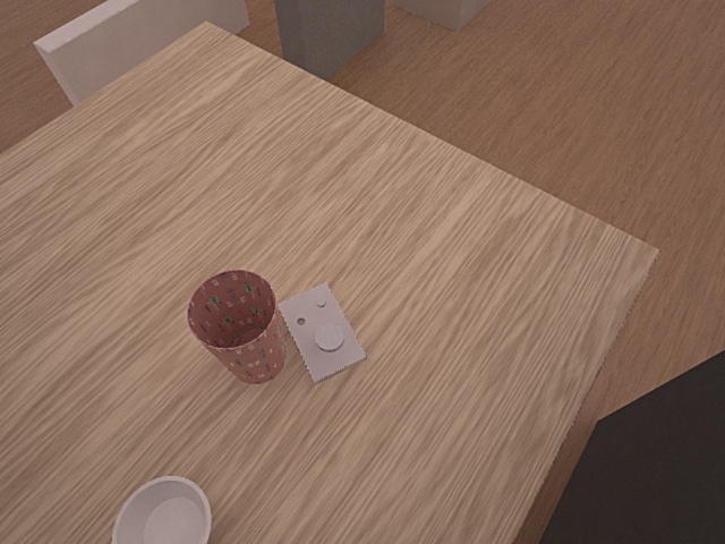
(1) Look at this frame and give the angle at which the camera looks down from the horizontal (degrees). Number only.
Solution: 59
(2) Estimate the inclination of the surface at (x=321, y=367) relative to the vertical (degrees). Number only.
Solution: 90
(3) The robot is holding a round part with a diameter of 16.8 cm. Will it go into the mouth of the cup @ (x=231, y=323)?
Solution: No
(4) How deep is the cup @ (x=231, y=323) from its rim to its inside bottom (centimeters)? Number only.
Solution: 13.9
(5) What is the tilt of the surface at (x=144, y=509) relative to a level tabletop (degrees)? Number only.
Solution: 68
